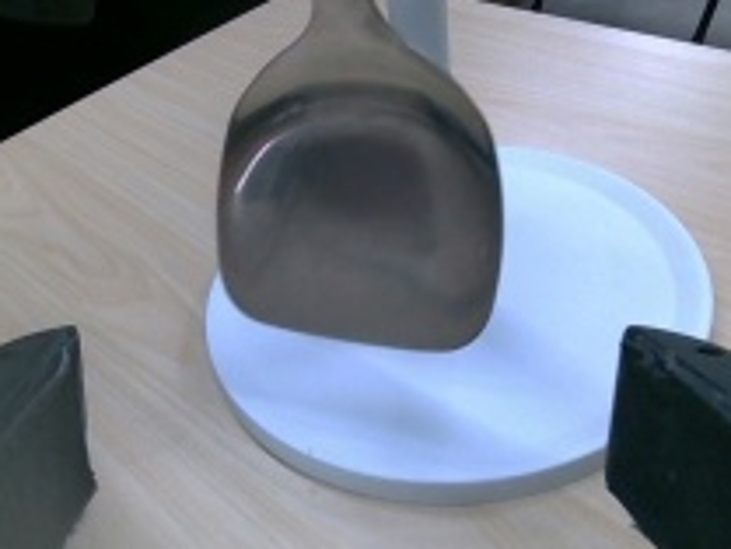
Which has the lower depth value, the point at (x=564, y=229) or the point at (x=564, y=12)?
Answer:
It's the point at (x=564, y=229).
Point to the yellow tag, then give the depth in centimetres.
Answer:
I don't see the yellow tag anywhere in the frame.
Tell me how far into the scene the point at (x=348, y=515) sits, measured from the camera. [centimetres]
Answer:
Close to 26.2cm.
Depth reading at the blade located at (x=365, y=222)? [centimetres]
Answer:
Depth: 22.8cm.
